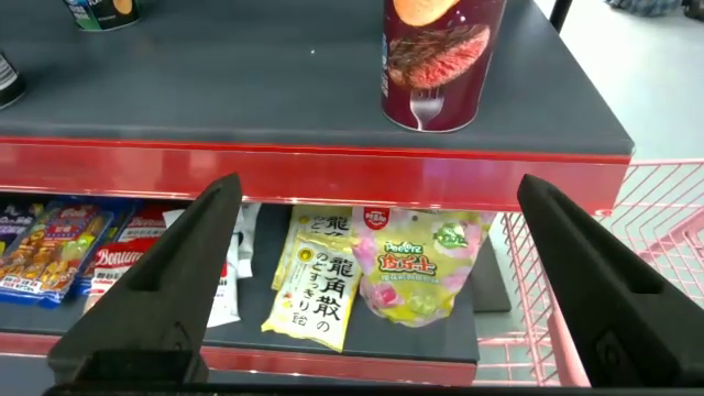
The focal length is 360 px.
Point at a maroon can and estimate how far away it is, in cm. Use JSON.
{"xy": [441, 32], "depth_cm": 18.3}
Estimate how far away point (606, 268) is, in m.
0.082
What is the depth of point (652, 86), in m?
1.984
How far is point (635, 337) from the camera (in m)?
0.071
